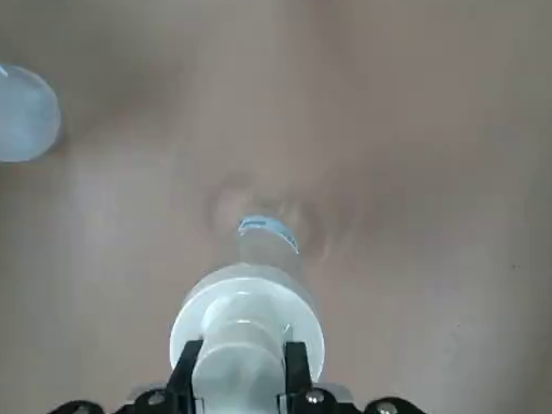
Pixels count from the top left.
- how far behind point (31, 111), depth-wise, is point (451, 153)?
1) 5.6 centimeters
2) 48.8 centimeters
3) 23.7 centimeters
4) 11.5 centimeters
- 1)
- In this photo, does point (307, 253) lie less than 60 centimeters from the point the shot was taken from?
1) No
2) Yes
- 2)
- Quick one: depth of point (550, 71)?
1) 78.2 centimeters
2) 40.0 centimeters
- 2)
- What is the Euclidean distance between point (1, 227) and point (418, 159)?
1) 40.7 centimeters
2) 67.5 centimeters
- 1)
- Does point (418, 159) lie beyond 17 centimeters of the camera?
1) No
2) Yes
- 2)
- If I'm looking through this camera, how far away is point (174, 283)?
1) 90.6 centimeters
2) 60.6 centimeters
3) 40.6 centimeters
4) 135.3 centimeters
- 3)
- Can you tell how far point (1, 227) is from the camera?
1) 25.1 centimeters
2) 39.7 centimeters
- 2)
